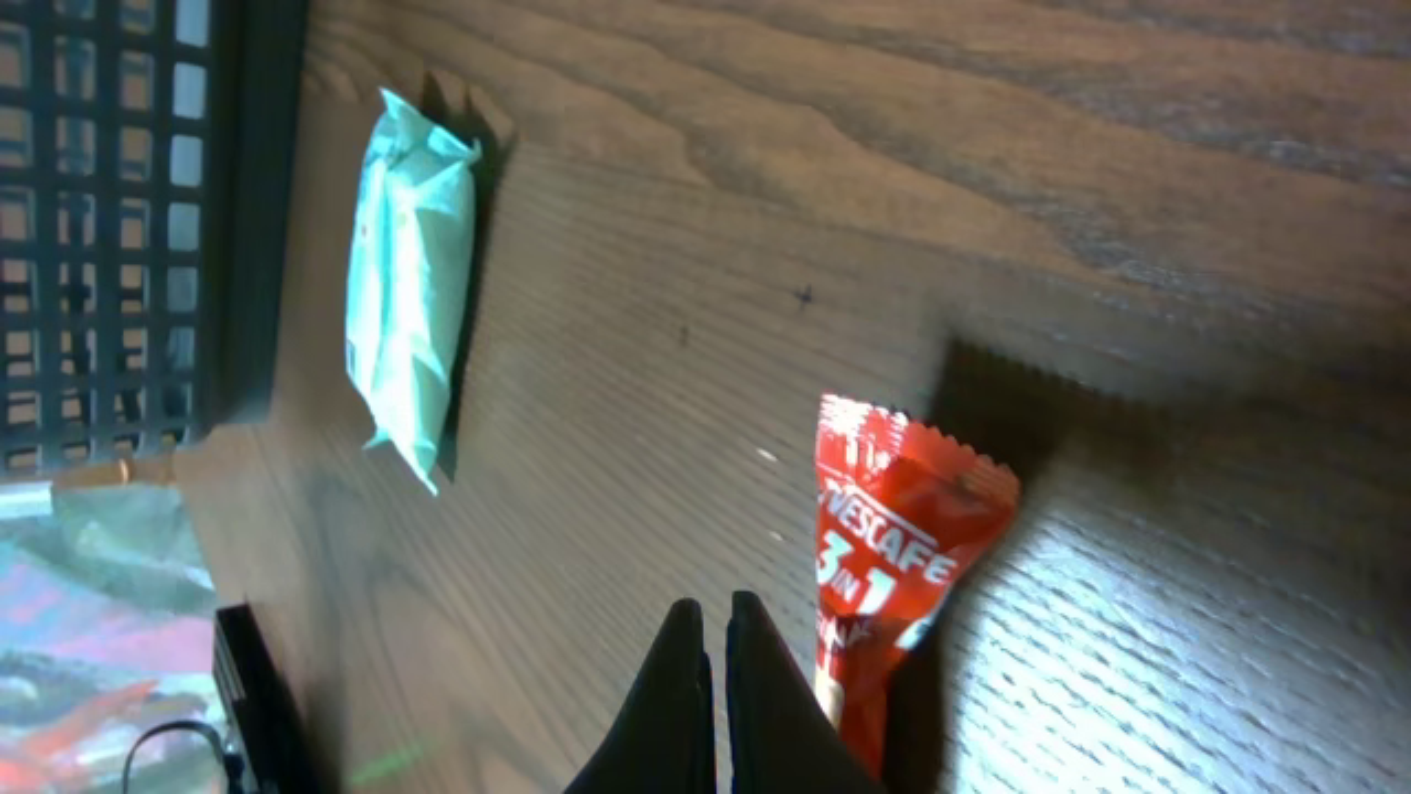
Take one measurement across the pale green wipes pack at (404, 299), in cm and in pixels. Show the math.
Actual span ≈ 11.9 cm
Edges: (384, 439), (430, 122)
Span in pixels = √((430 − 384)² + (439 − 122)²) = 320 px
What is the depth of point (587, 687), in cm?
21.2
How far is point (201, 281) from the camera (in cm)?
40.7
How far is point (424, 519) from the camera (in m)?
0.295
